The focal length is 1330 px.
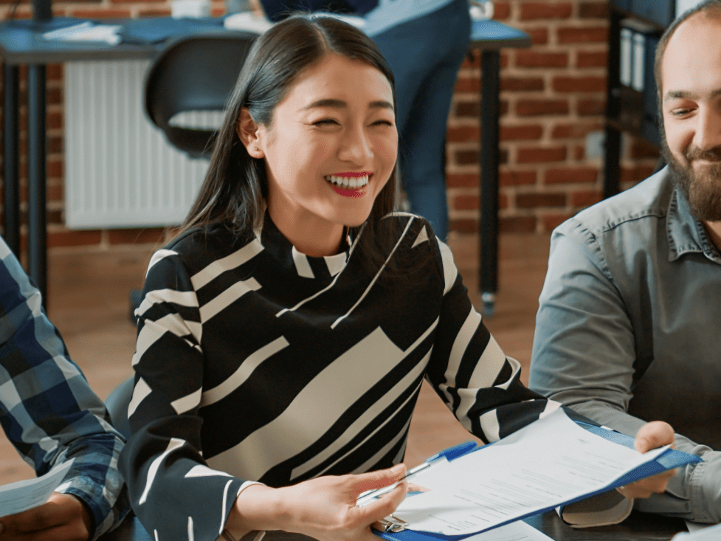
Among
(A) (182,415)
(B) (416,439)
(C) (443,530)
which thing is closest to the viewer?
(C) (443,530)

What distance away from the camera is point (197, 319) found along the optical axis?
142 centimetres

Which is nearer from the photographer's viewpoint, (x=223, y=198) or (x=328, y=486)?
(x=328, y=486)

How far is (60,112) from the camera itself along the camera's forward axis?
4.68 meters

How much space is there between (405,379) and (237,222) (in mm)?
267

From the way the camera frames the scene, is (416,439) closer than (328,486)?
No

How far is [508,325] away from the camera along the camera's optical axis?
4.10m

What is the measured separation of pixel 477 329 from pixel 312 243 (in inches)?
8.9

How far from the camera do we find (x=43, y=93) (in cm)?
379

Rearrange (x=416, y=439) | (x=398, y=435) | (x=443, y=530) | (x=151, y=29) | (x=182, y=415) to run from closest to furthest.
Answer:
(x=443, y=530)
(x=182, y=415)
(x=398, y=435)
(x=416, y=439)
(x=151, y=29)

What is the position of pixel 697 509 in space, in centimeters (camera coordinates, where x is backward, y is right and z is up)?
(-134, 34, -24)

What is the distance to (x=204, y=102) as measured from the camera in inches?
141

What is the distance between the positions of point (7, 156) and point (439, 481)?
292 cm

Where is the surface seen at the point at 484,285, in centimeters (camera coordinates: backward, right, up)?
(-420, 39, -5)

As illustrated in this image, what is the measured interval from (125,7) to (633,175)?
2.00 metres

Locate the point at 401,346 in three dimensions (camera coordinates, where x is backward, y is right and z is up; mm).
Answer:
(-1523, 47, -87)

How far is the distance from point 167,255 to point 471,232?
3.67 m

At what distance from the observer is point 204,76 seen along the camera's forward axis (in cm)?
358

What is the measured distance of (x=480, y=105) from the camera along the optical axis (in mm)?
4643

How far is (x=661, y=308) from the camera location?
162cm

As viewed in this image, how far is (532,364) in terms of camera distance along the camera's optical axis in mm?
1629

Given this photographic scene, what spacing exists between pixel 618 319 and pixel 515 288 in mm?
2870

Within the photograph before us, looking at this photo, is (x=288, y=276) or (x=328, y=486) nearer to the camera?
(x=328, y=486)
